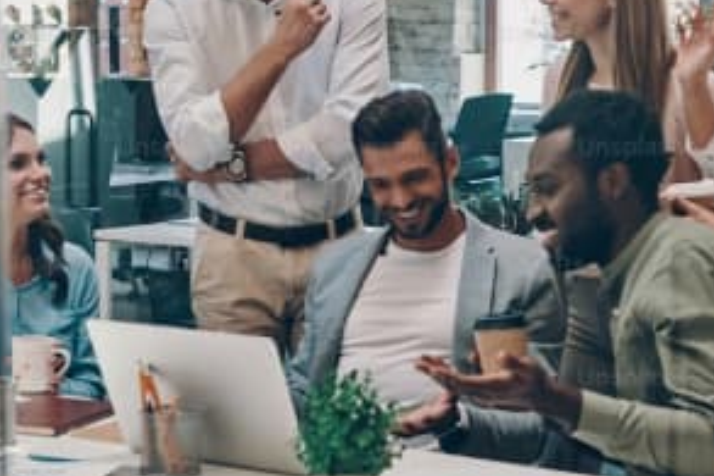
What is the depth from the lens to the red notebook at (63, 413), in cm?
258.6
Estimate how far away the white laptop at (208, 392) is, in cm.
241.8
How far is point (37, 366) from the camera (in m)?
2.504
